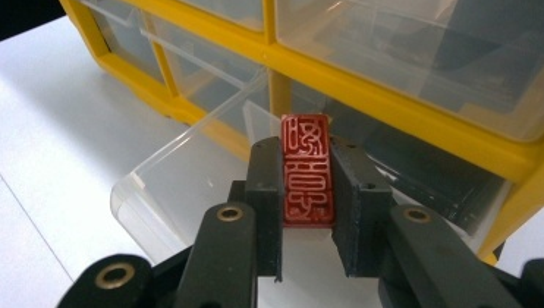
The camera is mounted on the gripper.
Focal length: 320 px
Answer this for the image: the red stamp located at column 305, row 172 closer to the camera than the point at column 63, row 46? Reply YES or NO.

YES

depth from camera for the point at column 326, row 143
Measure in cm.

~10.3 cm

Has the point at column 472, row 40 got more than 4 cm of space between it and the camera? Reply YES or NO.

YES

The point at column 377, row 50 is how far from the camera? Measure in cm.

~12.7 cm

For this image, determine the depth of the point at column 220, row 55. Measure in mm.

~187 mm

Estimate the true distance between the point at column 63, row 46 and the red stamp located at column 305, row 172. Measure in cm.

~42.8 cm

